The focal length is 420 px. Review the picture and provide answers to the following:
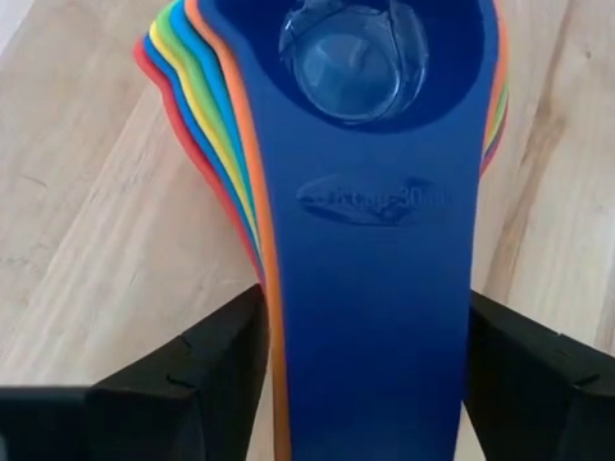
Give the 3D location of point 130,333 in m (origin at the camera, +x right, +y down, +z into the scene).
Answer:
(-0.056, 0.032, 0.131)

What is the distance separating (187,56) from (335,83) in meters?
0.032

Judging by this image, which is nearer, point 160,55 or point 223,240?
point 160,55

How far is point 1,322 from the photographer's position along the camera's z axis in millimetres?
127

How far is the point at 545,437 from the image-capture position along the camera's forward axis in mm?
63

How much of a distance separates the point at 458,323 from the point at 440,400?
1.6 centimetres

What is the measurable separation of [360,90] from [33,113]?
0.380 ft

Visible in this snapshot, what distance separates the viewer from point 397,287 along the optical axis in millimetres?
77

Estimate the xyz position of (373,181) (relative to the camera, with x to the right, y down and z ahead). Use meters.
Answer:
(0.012, -0.009, 0.076)

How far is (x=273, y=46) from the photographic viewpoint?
0.261 ft

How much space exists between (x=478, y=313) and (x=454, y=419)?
2.2cm

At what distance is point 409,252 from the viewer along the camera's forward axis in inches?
3.02

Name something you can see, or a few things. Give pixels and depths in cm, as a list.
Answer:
- measuring cups (354, 77): 8.6 cm

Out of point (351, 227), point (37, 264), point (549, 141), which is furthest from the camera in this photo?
point (549, 141)

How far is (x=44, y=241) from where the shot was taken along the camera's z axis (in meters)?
0.133

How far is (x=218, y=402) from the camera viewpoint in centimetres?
6.8

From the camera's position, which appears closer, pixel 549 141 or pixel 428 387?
pixel 428 387

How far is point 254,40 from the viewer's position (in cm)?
7.7
